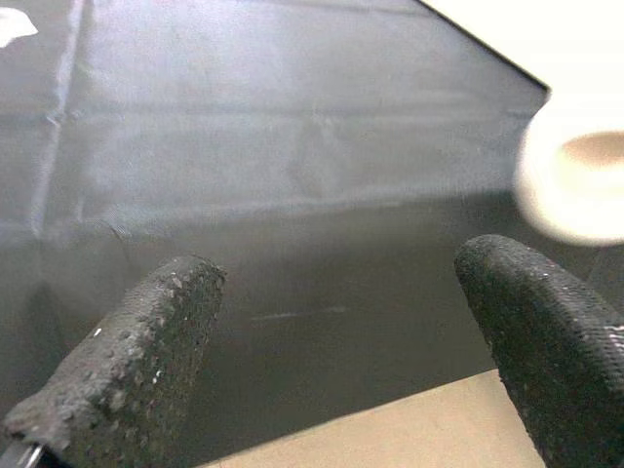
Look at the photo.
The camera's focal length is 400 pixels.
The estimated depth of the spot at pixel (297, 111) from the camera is 9.3in.
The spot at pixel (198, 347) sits 3.3in from the camera.
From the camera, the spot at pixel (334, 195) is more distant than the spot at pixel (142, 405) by 5.5in.
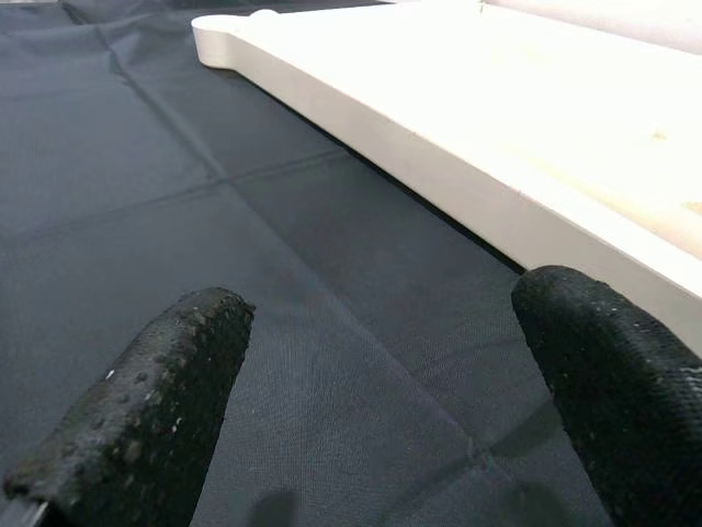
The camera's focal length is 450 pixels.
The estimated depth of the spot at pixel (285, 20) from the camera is 14.5in.
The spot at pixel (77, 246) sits 8.5in from the camera.
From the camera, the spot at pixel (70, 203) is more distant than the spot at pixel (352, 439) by 3.5in.
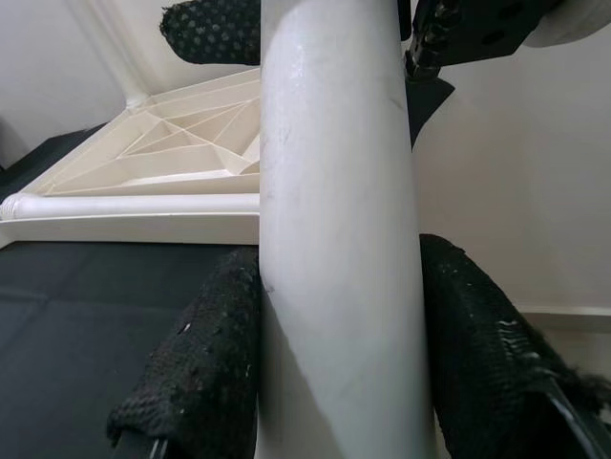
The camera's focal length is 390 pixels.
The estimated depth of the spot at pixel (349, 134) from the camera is 3.2in.
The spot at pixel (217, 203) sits 12.7in from the camera.
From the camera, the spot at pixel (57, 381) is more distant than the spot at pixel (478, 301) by 7.9in.
